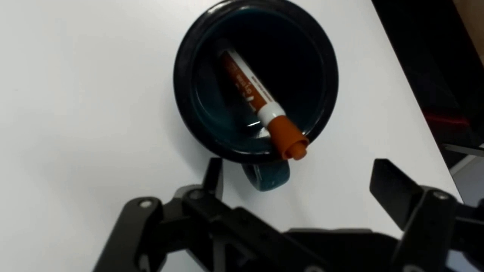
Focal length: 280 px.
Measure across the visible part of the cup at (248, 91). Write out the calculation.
True size ≈ 10.0 cm
Endpoints: (204, 146), (310, 15)
Apparent size = √((310 - 204)² + (146 - 15)²) = 169 px
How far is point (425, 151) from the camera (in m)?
0.310
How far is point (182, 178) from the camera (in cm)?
25.8
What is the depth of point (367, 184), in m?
0.302
